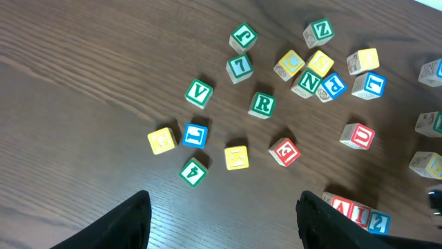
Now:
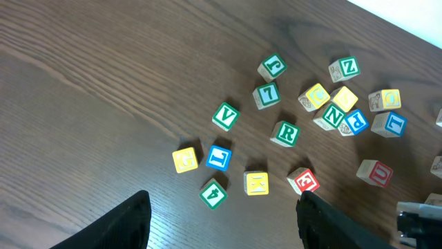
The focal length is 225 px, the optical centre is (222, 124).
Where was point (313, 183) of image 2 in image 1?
[294, 152]
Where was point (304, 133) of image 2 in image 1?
[282, 103]
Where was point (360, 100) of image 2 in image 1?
[336, 63]
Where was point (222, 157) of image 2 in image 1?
[198, 134]
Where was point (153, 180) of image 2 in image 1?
[133, 165]
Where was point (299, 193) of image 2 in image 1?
[281, 164]
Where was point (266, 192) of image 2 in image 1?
[247, 165]
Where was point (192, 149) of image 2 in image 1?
[167, 129]
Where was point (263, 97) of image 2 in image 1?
[235, 70]
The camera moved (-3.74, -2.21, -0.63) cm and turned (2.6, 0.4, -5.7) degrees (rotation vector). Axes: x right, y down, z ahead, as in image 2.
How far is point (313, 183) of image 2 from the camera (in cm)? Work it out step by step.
In image 1: (294, 152)
Lens distortion: small
Without the rotation = (294, 152) rotated by (-2.6, -0.4, 5.7) degrees = (289, 169)
Parallax in x = 289 − 313 = -24 px
Pixels from centre = 289 − 222 = 67 px
Depth = (focal length × move right − pixels from centre × move ahead) ÷ parallax = (225 × (-3.74) − 67 × (-0.63)) ÷ (-24) = (-841.5 − (-42.21)) ÷ (-24) = -799.29 ÷ (-24) = 33.3 cm
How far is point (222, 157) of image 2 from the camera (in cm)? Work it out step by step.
In image 1: (198, 134)
Lens distortion: small
Without the rotation = (198, 134) rotated by (-2.6, -0.4, 5.7) degrees = (195, 142)
Parallax in x = 195 − 222 = -27 px
Pixels from centre = 195 − 222 = -27 px
Depth = (focal length × move right − pixels from centre × move ahead) ÷ parallax = (225 × (-3.74) − (-27) × (-0.63)) ÷ (-27) = (-841.5 − 17.01) ÷ (-27) = -858.51 ÷ (-27) = 31.8 cm
